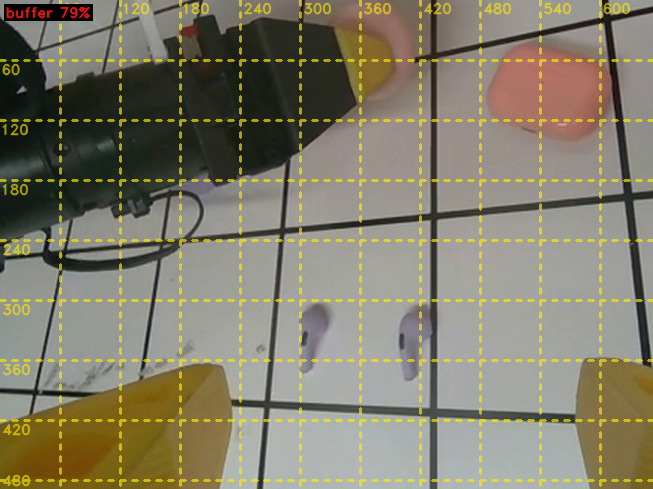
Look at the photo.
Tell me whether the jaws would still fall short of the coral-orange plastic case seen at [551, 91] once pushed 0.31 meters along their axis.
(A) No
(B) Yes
A

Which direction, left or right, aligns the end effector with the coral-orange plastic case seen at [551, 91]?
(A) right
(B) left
A

